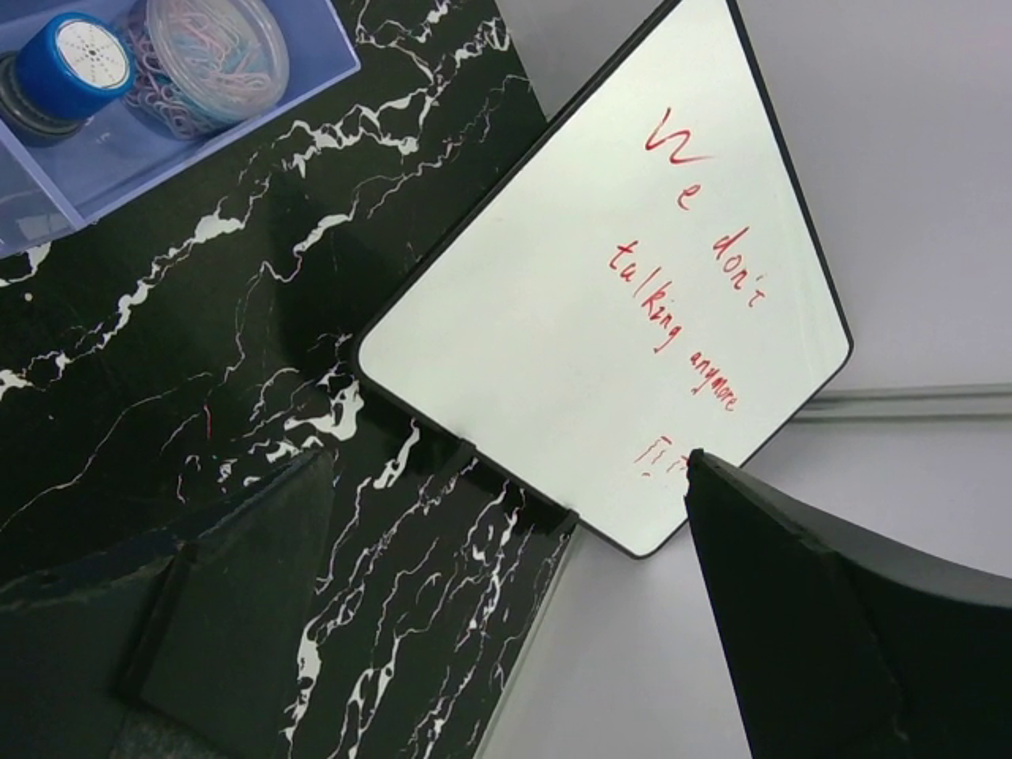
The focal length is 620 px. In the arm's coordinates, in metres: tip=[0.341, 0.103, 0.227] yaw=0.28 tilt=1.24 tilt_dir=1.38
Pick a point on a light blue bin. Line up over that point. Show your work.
Light blue bin: at (48, 190)
Going straight down, the gripper lands at: (131, 470)
Gap right in the picture ≈ -0.061 m
Gap up in the picture ≈ 0.087 m
Picture right, in the arm's axes = (cos(yaw), sin(yaw)) = (cos(0.28), sin(0.28)) = (0.961, 0.276)
Picture up, in the arm's axes = (-sin(yaw), cos(yaw)) = (-0.276, 0.961)
Move = gap right × picture right + gap up × picture up = -0.061 × (0.961, 0.276) + 0.087 × (-0.276, 0.961) = (-0.083, 0.067) m
Target = tip + move = (0.341, 0.103) + (-0.083, 0.067) = (0.258, 0.170) m
Length of the move = √((-0.083)² + 0.067²) = 0.107 m
Lined up already (within 0.02 m)? 0.107 ≥ 0.02, so no
